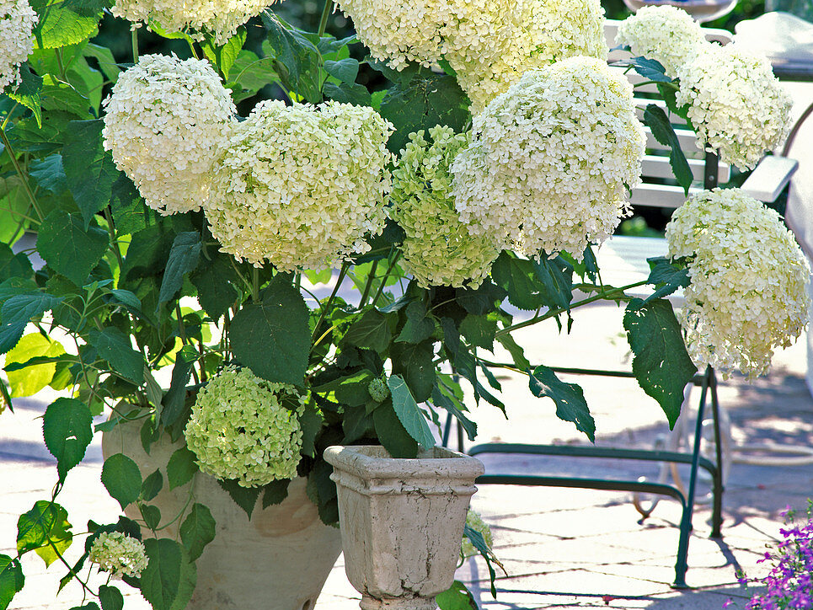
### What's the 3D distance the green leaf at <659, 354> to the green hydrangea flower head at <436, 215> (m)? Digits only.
0.30

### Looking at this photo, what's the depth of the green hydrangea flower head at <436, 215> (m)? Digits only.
1.71

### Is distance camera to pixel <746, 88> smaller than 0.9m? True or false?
False.

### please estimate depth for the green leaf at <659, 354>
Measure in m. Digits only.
1.79

